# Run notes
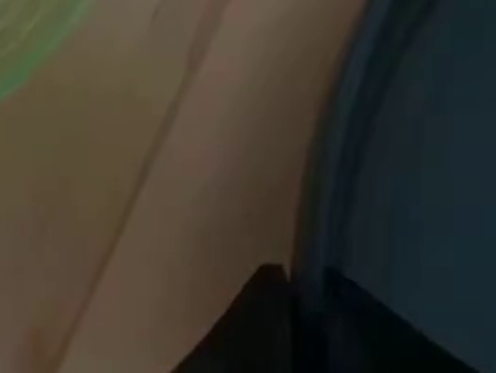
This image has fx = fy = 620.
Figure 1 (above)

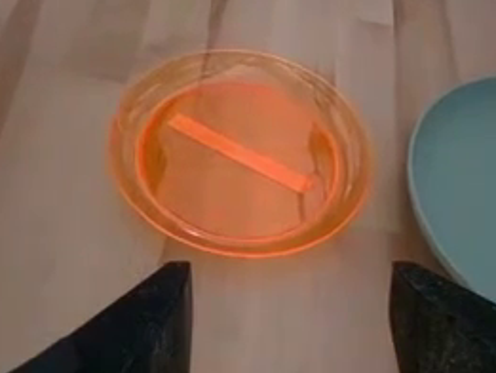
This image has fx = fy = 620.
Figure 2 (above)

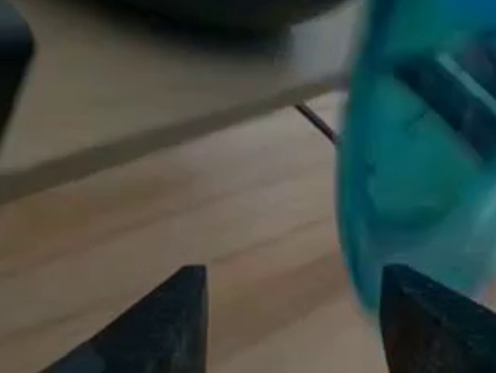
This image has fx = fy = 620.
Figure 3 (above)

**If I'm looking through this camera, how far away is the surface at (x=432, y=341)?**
8.3 cm

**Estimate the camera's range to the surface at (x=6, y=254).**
28.7 cm

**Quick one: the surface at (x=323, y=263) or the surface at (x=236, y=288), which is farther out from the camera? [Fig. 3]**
the surface at (x=323, y=263)

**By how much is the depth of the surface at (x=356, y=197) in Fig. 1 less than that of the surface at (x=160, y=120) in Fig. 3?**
3.7 cm

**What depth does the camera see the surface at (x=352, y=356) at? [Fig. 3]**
35.7 cm

